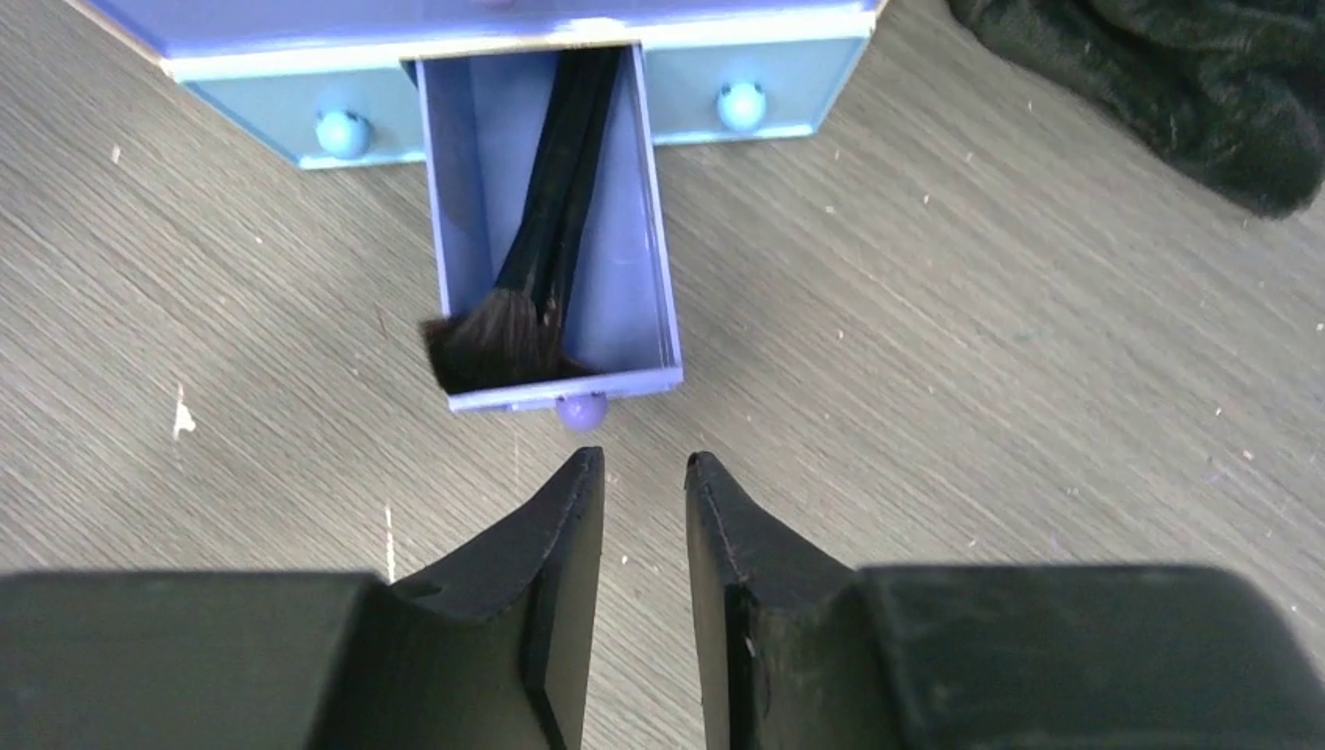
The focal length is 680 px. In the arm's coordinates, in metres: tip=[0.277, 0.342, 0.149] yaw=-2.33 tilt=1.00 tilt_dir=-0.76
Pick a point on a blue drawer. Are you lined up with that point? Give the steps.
Blue drawer: pixel (733, 92)
Spot straight below the gripper: (648, 466)
Gap right in the picture ≈ 0.032 m
Gap up in the picture ≈ 0.135 m
Picture right, in the arm's axes = (cos(yaw), sin(yaw)) = (cos(-2.33), sin(-2.33)) = (-0.688, -0.725)
Picture up, in the arm's axes = (-sin(yaw), cos(yaw)) = (0.725, -0.688)
Move = gap right × picture right + gap up × picture up = 0.032 × (-0.688, -0.725) + 0.135 × (0.725, -0.688) = (0.076, -0.116) m
Target = tip + move = (0.277, 0.342) + (0.076, -0.116) = (0.353, 0.226) m
Distance to move = √(0.076² + (-0.116)²) = 0.139 m
Lined up (within 0.02 m)? 0.139 ≥ 0.02, so no
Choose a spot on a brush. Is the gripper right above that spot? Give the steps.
Brush: pixel (489, 352)
Spot straight below the gripper: (648, 466)
Gap right in the picture ≈ -0.049 m
Gap up in the picture ≈ 0.036 m
Picture right, in the arm's axes = (cos(yaw), sin(yaw)) = (cos(-2.33), sin(-2.33)) = (-0.688, -0.725)
Picture up, in the arm's axes = (-sin(yaw), cos(yaw)) = (0.725, -0.688)
Move = gap right × picture right + gap up × picture up = -0.049 × (-0.688, -0.725) + 0.036 × (0.725, -0.688) = (0.060, 0.011) m
Target = tip + move = (0.277, 0.342) + (0.060, 0.011) = (0.337, 0.353) m
Distance to move = √(0.060² + 0.011²) = 0.061 m
Lined up (within 0.02 m)? 0.061 ≥ 0.02, so no
